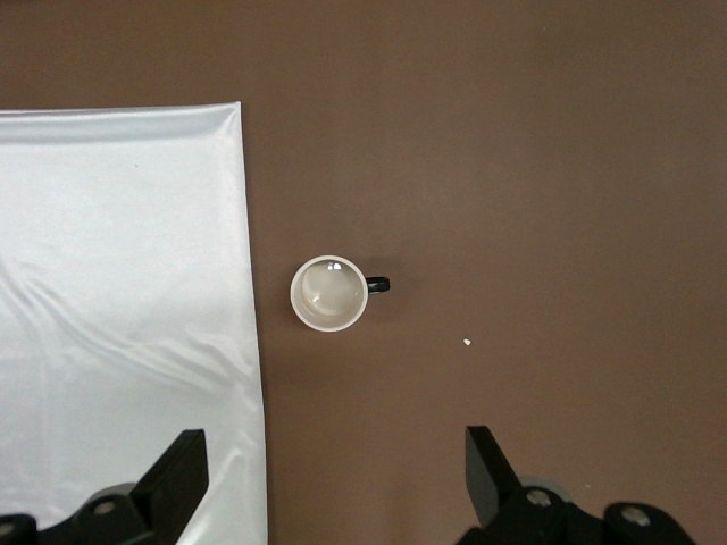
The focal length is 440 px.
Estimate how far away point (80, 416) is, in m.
0.625
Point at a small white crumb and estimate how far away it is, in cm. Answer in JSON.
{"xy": [467, 341], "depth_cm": 64.2}
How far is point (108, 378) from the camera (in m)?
0.623
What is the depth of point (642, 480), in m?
0.671
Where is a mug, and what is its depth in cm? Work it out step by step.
Location: (332, 292)
Opposite edges: (312, 327), (346, 260)
Size in pixels = sqrt((346 - 312)**2 + (327 - 260)**2) = 75 px
Real size ~ 10.4 cm
Depth = focal length * real size / size in pixels = 440 * 10.4 / 75 = 61.0 cm
